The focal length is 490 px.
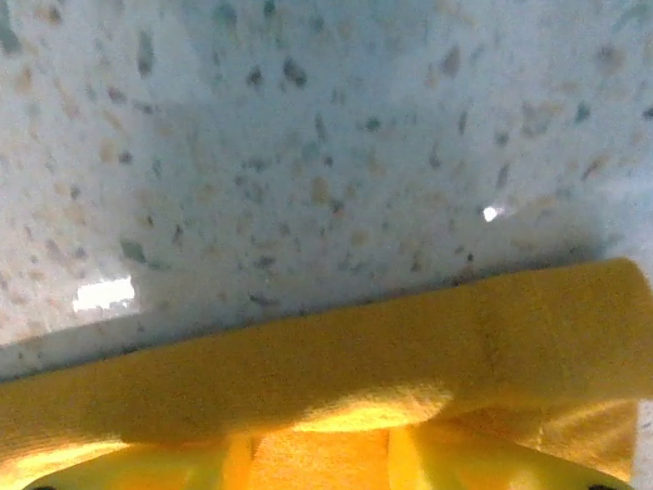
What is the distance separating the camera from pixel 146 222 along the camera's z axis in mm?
69

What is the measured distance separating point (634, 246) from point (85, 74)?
80mm

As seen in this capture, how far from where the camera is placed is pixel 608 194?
0.069 m

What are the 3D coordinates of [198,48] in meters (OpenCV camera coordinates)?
(-0.015, -0.023, 0.057)

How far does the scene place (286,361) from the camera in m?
0.076

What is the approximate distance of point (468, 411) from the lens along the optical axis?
0.254 ft

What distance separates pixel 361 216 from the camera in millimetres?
70

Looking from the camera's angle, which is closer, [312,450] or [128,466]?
[128,466]

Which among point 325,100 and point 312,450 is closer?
point 325,100

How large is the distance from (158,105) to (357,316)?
1.63 inches

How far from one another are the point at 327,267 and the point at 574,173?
37 mm

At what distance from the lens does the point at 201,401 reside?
77mm

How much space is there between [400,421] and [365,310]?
20 mm

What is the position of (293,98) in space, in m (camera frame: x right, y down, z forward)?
(-0.004, -0.018, 0.061)

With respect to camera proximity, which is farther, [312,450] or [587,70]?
[312,450]

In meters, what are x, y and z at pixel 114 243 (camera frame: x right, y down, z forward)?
(-0.031, 0.000, 0.070)

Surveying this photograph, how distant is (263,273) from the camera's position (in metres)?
0.074

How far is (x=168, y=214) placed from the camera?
68 millimetres

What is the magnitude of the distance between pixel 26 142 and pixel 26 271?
0.021m

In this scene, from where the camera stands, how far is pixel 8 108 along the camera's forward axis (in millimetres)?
60
